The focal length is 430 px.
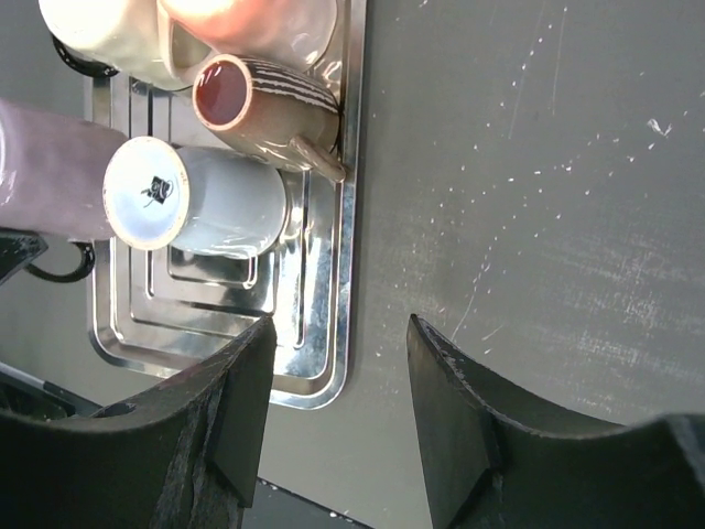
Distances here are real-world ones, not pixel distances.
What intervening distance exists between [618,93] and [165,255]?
0.35 m

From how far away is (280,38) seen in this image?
0.27 m

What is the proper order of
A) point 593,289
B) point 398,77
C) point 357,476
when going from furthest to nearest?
point 357,476 → point 398,77 → point 593,289

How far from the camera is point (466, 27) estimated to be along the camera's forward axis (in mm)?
273

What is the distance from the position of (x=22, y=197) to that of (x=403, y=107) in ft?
0.81

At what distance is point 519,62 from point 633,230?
12.3cm

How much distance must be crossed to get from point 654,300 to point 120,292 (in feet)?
1.36

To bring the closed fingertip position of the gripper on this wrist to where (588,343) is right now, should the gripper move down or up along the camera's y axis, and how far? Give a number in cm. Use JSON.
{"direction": "down", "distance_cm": 2.6}

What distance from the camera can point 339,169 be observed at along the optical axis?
289mm

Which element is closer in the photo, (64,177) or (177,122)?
(64,177)

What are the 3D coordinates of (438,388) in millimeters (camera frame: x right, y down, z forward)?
(20, 27, 98)

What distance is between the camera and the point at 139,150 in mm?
251

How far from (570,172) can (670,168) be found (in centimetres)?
5.2

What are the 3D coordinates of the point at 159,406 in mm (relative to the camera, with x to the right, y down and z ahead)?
(-34, 24, 75)

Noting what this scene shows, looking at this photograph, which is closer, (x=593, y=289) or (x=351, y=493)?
(x=593, y=289)

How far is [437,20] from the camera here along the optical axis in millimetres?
279

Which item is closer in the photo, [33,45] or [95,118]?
[95,118]

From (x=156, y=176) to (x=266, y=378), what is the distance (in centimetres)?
18.0

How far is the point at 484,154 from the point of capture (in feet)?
0.91

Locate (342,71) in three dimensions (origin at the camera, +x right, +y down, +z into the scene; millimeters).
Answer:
(-7, -138, 301)

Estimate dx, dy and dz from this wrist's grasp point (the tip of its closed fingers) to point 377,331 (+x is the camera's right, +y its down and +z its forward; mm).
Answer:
(22, 25, 163)

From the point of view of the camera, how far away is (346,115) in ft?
0.98

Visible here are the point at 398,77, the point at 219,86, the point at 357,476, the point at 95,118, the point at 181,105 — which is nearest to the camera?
the point at 219,86

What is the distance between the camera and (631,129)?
9.71 inches

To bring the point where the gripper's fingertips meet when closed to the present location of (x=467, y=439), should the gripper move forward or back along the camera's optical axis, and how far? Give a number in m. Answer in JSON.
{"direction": "back", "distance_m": 0.073}

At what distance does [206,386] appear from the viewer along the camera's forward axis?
0.09m

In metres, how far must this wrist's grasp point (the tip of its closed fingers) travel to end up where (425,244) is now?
0.16
